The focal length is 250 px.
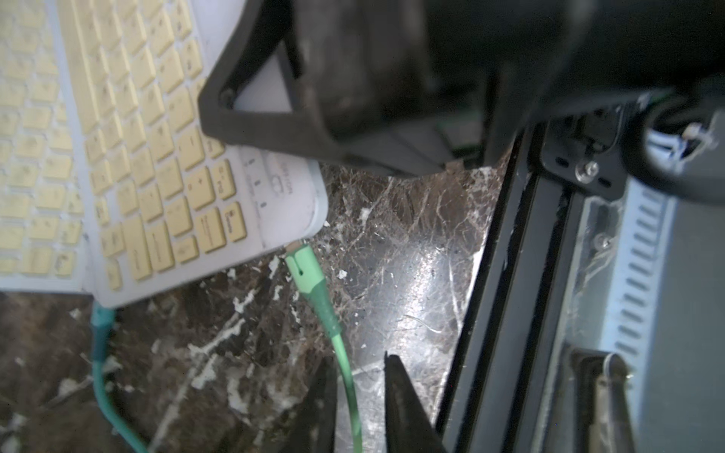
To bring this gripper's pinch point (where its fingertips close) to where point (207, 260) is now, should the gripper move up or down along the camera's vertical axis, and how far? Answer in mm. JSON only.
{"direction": "up", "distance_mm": 37}

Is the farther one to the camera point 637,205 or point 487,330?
point 637,205

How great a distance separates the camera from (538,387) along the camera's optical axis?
0.546 feet

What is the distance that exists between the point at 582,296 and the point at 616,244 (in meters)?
0.048

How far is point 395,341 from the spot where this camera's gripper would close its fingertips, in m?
0.074

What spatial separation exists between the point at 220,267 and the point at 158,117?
72 millimetres

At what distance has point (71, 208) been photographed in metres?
0.149

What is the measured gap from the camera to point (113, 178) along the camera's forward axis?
13.1 centimetres

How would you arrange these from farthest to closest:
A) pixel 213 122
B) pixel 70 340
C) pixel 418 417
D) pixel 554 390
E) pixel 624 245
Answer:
pixel 624 245, pixel 554 390, pixel 70 340, pixel 213 122, pixel 418 417

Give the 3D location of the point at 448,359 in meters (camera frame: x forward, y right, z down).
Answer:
(0.165, 0.058, 0.082)

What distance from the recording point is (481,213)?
0.599ft

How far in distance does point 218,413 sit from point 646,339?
28.7 cm

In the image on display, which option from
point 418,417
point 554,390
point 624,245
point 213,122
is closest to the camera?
point 418,417

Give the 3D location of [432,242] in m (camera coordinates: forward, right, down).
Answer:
(0.175, 0.050, 0.010)

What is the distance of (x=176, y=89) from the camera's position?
10.9cm

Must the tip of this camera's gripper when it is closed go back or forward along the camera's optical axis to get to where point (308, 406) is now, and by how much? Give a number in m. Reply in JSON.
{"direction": "back", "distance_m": 0.025}

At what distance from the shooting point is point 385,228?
0.566ft

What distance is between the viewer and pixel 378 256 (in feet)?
0.556

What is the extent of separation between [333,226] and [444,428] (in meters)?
0.138

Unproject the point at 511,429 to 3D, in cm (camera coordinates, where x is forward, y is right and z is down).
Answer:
(16.2, 9.7, 12.2)

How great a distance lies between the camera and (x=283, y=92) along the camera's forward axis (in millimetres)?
85

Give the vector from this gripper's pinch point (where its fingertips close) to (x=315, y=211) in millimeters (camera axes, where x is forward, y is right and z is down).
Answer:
(-9, -15, -55)

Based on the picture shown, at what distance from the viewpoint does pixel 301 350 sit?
15.6 cm

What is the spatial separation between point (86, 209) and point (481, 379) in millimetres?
254

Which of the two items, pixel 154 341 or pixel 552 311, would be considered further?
pixel 552 311

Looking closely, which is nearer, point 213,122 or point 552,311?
point 213,122

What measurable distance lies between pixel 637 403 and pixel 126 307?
33.3cm
